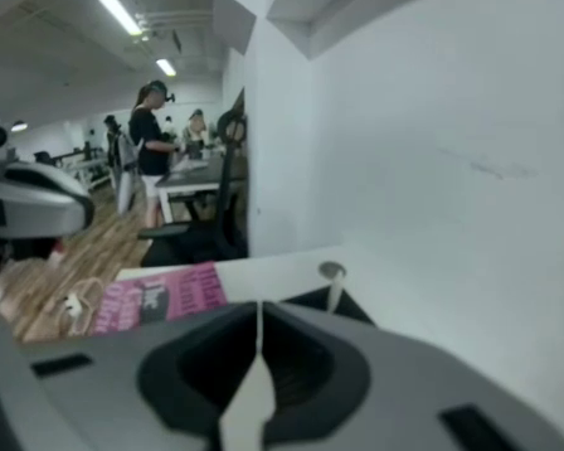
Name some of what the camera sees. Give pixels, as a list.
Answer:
- pen (332, 287)

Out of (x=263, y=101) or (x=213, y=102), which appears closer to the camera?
(x=263, y=101)

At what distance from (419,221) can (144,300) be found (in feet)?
1.68

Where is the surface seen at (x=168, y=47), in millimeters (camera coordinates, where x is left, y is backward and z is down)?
(2294, -2541, -3744)

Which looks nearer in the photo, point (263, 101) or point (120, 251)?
point (263, 101)

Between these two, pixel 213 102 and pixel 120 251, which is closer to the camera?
pixel 120 251

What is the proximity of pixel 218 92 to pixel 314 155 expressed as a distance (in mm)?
5987

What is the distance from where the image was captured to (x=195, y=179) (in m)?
1.28

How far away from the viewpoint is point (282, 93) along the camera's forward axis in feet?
1.88

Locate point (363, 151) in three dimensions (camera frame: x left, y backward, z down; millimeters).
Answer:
(-198, -424, -173)

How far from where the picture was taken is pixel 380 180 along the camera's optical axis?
388 mm

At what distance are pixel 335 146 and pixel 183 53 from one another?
541.9 centimetres

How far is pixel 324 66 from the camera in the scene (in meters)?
0.48

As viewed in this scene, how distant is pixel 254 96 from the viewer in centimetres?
59.5

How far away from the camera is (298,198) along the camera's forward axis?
77.3 centimetres

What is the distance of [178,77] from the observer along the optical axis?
4.15m

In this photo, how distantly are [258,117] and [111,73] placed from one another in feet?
24.08

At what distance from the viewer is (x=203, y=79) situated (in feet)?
14.59
